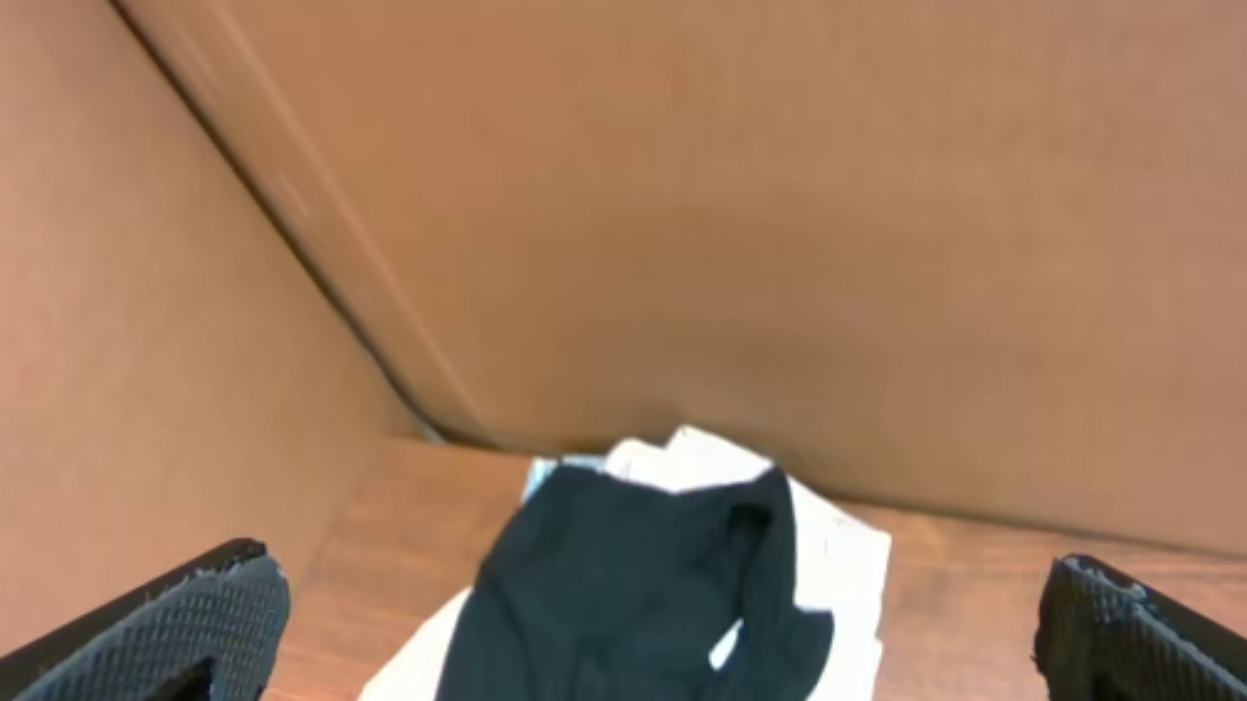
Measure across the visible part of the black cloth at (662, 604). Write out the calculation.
Actual span ≈ 21.1 cm
Endpoints: (465, 604), (793, 604)
Span in the image = 793 - 465 = 328 px
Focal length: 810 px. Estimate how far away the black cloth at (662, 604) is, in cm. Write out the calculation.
Distance from the camera = focal length * actual span / span in the image = 810 * 21.1 / 328 = 52.1 cm
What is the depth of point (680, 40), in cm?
34.2
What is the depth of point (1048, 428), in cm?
50.7
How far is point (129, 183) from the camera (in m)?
0.471
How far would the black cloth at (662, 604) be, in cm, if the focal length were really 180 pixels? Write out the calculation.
Distance from the camera = focal length * actual span / span in the image = 180 * 21.1 / 328 = 11.6 cm
